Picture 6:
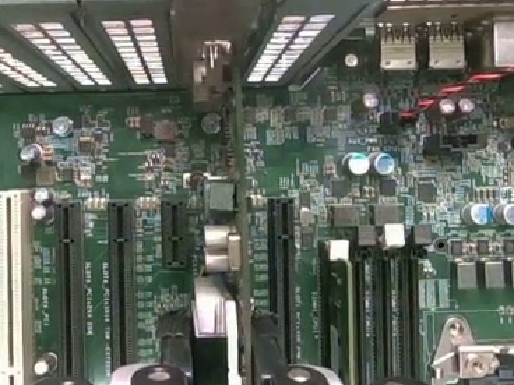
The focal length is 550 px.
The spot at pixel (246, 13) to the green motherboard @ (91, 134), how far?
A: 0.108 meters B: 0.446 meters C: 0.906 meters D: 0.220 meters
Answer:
A
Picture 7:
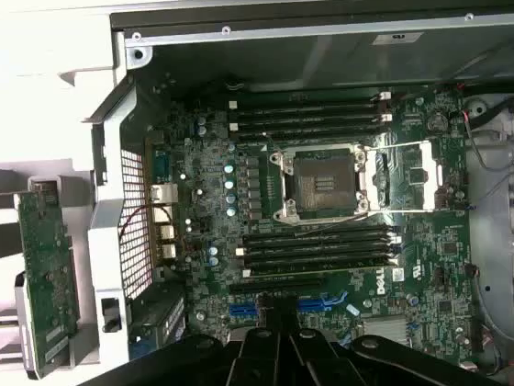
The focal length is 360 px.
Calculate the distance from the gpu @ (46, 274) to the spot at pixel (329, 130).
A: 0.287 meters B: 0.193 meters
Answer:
A
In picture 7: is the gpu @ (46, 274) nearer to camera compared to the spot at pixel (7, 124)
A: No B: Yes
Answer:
B
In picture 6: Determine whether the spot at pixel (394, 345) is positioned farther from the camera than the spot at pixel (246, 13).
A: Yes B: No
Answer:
A
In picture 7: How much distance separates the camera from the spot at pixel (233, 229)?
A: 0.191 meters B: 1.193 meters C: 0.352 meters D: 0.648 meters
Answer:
C
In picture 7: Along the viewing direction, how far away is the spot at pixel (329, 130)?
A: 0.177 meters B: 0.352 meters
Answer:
B
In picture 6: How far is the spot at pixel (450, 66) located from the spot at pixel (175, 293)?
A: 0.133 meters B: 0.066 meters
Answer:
A
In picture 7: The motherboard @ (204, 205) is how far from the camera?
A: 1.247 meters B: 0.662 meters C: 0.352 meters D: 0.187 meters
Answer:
C
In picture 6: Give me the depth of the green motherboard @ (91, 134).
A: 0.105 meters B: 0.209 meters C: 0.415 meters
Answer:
B
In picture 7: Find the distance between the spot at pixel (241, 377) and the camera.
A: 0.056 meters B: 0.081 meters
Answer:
B
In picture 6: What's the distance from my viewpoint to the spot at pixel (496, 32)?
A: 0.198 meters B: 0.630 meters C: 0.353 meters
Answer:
A
